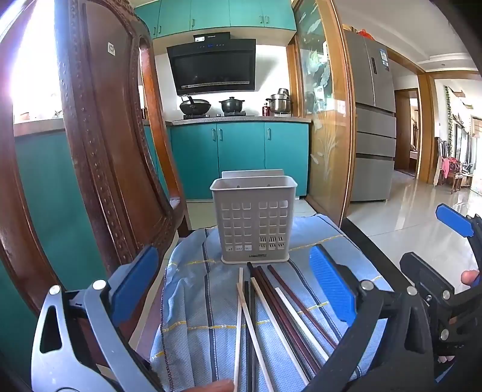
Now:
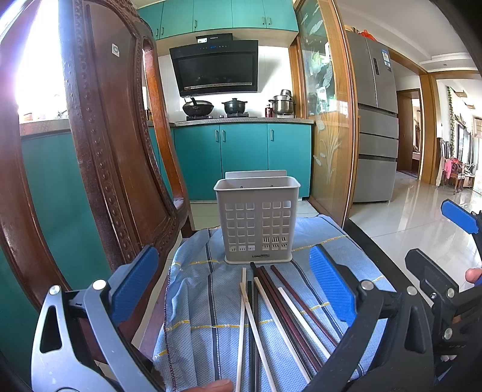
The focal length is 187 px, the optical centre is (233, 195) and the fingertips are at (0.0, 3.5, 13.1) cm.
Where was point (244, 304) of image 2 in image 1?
[241, 304]
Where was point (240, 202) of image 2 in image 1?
[236, 201]
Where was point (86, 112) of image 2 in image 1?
[81, 112]
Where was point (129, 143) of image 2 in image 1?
[124, 143]
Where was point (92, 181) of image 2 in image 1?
[87, 182]
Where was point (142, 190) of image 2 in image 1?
[137, 190]
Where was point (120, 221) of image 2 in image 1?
[116, 222]
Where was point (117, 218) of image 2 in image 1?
[113, 219]
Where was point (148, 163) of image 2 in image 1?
[144, 163]
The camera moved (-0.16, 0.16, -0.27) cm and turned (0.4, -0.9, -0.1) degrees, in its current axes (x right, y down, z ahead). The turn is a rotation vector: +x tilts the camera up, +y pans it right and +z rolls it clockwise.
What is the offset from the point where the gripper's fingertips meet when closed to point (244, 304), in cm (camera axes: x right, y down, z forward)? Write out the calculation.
In image 1: (241, 304)
Lens distortion: too large to triangulate
Estimated depth: about 25.6 cm
Right of the camera: about 1.8 cm
Down from the camera: about 17.1 cm
Offset = (right, down, depth) - fingertips = (1.8, 17.1, 25.6) - (0.0, 3.5, 13.1) = (1.8, 13.6, 12.5) cm
Between the fingers? no
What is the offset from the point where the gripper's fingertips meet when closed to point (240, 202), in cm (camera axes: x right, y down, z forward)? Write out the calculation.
In image 1: (236, 201)
Lens distortion: small
With the camera's turn undone = (236, 201) rotated by (-0.4, 0.9, 0.1) degrees = (239, 202)
Parallax in x = 239 - 240 = -1 px, too small to triangulate
Estimated depth: about 32.2 cm
Right of the camera = (x - centre x) * depth / focal length = (240 - 233) * 32.2 / 187 = 1.2 cm
Down from the camera = (y - centre y) * depth / focal length = (202 - 195) * 32.2 / 187 = 1.2 cm
Offset = (right, down, depth) - fingertips = (1.2, 1.2, 32.2) - (0.0, 3.5, 13.1) = (1.2, -2.3, 19.1) cm
Between the fingers? no
